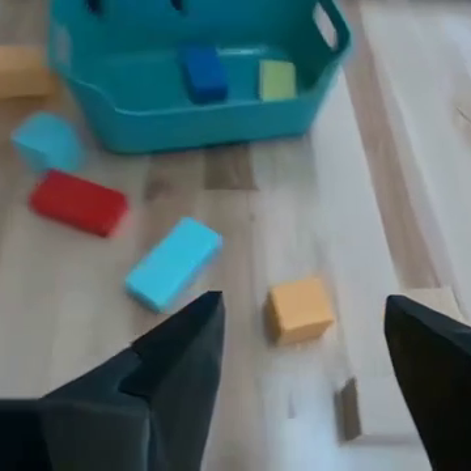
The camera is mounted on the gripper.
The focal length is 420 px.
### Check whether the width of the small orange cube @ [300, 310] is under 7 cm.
Yes

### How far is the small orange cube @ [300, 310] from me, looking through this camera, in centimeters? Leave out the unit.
24.1

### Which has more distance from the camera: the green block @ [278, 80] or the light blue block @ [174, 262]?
green block

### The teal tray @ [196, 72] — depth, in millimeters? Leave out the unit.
356

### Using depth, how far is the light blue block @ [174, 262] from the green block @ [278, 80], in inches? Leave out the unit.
7.7

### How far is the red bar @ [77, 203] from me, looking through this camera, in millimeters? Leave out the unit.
281

